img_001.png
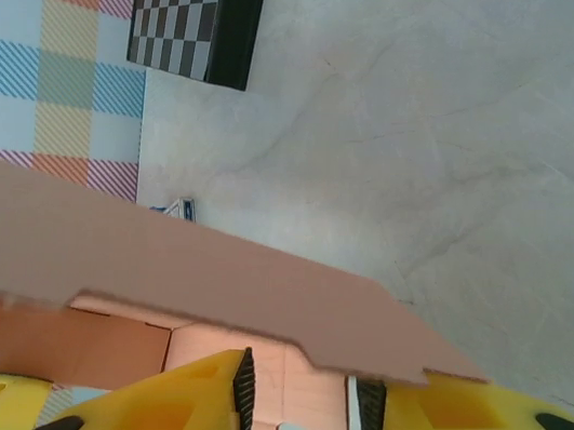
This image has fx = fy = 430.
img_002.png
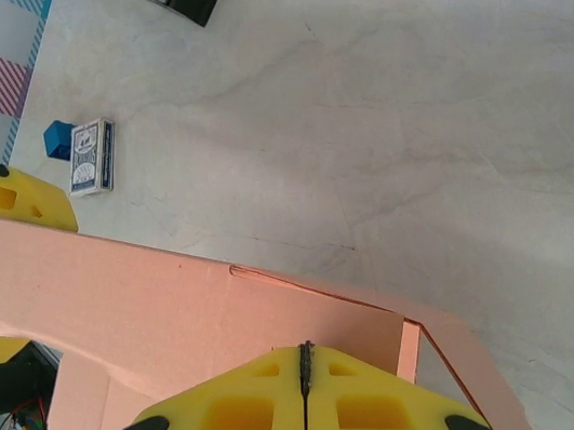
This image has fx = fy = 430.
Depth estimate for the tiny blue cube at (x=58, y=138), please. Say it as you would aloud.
twenty-two inches
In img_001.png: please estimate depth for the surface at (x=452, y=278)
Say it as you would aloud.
ten inches
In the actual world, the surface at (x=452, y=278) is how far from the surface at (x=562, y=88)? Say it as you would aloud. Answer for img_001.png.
four inches
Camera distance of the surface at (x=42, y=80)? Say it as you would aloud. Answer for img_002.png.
twenty-six inches
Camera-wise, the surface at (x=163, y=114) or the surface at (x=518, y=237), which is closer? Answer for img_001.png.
the surface at (x=518, y=237)
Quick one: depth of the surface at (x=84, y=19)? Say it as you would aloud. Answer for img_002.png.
twenty-four inches
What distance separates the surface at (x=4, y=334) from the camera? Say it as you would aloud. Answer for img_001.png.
eight inches
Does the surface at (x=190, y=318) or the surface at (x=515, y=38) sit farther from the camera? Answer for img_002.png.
the surface at (x=515, y=38)
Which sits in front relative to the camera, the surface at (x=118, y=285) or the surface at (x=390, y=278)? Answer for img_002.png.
the surface at (x=118, y=285)
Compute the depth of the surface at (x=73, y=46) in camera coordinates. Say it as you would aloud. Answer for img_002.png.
twenty-four inches
